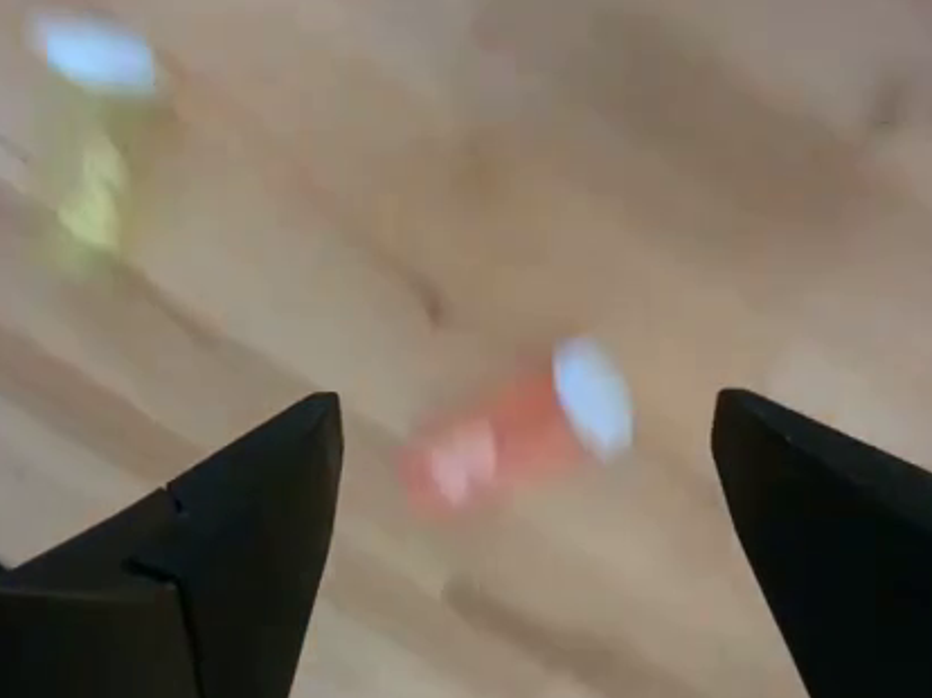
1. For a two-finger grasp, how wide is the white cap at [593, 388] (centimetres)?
1.8 centimetres
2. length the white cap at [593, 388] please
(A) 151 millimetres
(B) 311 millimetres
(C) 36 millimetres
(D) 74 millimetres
C
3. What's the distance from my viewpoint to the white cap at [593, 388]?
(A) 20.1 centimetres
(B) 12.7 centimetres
A
